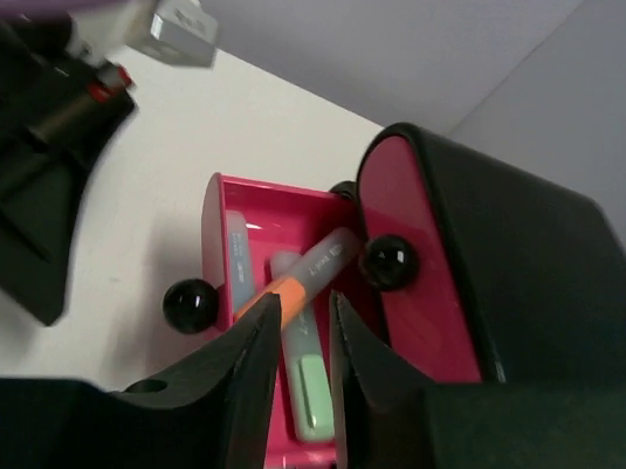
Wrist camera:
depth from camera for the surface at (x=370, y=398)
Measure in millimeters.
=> Approx. 67 millimeters
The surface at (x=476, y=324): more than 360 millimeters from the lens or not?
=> No
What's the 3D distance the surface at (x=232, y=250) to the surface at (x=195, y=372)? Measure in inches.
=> Approx. 7 inches
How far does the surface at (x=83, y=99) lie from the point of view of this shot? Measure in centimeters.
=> Approx. 20 centimeters
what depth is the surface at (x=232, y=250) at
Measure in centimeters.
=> Approx. 26 centimeters
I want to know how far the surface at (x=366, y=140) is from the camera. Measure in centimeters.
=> Approx. 59 centimeters
